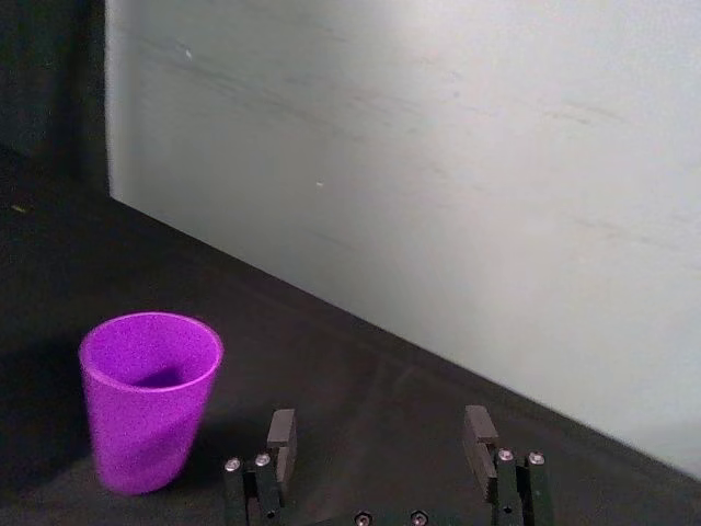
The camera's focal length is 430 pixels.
Query: How long is the cup in actual size in meters?
Result: About 0.100 metres, I think.
Query: How far does the camera sit from the cup in meters?
Result: Roughly 0.249 metres from the viewpoint.
